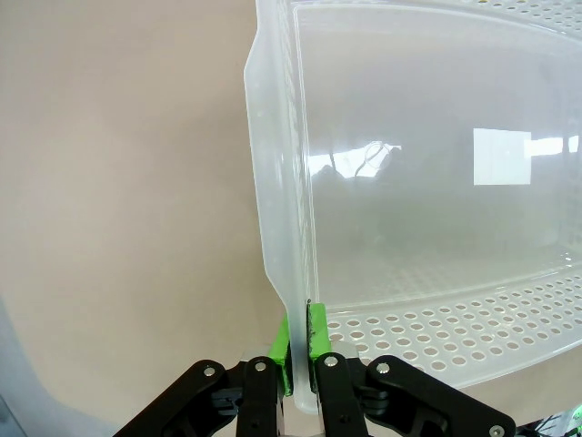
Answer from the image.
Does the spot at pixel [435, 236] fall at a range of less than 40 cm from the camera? yes
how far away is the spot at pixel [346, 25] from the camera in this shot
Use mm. 187
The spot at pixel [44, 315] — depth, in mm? 251
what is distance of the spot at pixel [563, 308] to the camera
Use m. 0.174
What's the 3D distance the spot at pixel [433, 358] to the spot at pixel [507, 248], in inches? 4.5
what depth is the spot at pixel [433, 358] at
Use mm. 164
